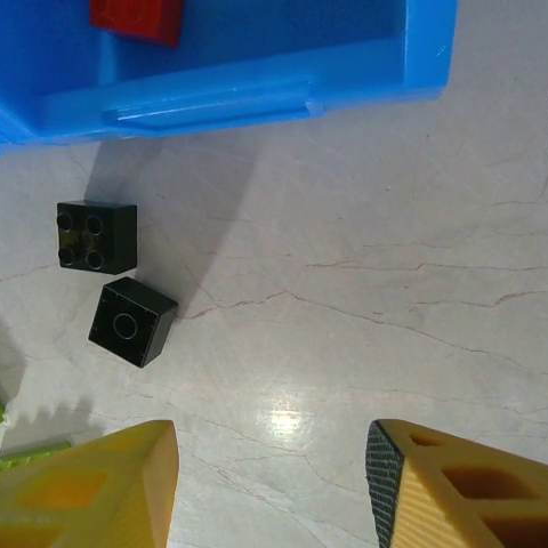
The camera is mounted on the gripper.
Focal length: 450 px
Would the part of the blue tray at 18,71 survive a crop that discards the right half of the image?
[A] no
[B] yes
B
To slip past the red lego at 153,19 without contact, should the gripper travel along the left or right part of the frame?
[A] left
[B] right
B
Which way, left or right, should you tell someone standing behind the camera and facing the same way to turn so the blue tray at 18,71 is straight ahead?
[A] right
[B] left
B
